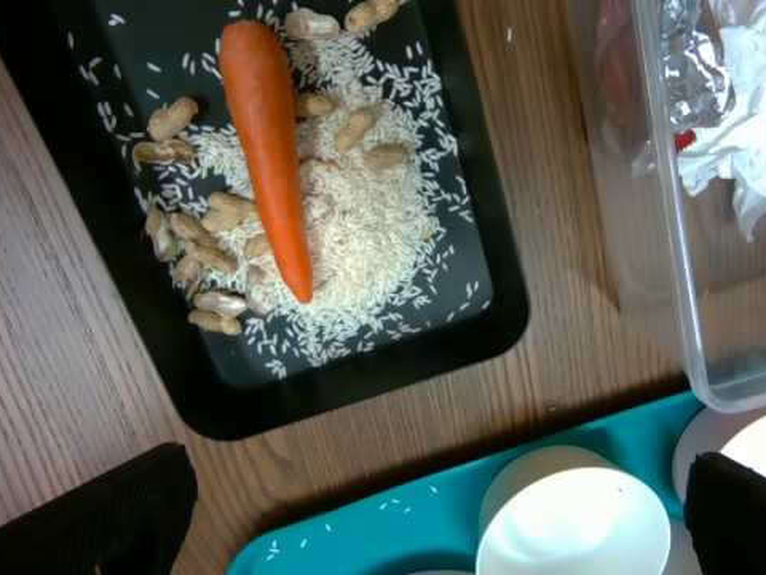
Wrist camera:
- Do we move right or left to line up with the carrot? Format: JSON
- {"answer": "left"}
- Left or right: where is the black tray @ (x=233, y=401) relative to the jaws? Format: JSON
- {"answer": "left"}
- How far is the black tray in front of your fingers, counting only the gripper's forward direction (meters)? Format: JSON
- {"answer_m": 0.16}
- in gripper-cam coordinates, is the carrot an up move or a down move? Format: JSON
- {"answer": "up"}
